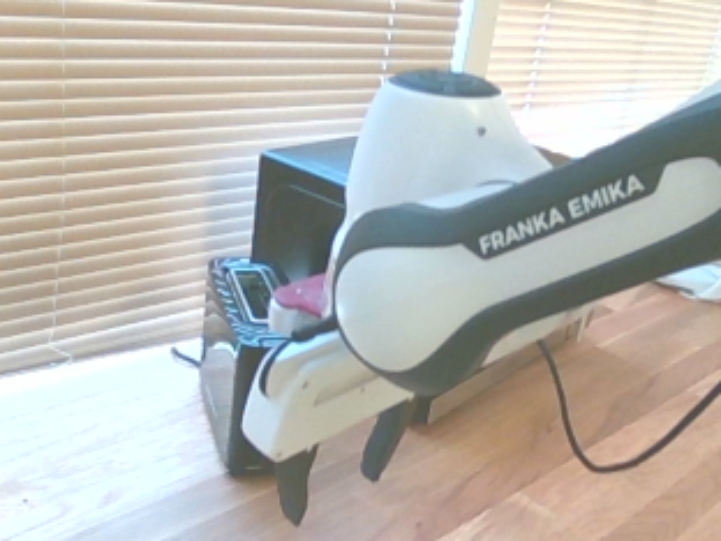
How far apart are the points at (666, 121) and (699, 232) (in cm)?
4.8
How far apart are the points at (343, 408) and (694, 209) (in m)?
0.33
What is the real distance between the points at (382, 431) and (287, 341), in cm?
18.5
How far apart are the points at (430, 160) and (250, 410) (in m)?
0.20
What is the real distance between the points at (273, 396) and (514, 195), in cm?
24.1
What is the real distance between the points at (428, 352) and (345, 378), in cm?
17.9
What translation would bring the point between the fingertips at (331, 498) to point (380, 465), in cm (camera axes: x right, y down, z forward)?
3.9, -2.4, 1.1
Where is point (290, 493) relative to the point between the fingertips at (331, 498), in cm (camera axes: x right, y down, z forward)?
-2.7, -1.3, -5.6
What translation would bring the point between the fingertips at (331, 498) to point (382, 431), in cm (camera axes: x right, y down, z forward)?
4.1, -5.4, -0.2
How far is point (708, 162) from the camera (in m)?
0.36
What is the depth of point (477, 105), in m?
0.53
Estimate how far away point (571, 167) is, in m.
0.40
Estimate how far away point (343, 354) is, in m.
0.60
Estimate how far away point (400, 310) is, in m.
0.45
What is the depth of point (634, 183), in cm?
37.9
